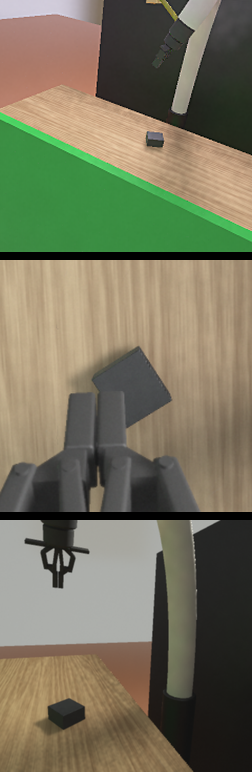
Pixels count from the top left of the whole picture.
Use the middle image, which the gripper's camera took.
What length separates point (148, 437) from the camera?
49.0 centimetres

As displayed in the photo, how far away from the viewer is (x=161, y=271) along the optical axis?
45.4 centimetres

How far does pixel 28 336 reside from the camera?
47.1cm

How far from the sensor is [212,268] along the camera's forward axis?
1.482 ft

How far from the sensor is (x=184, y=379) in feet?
1.562

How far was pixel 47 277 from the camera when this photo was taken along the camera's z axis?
458 millimetres
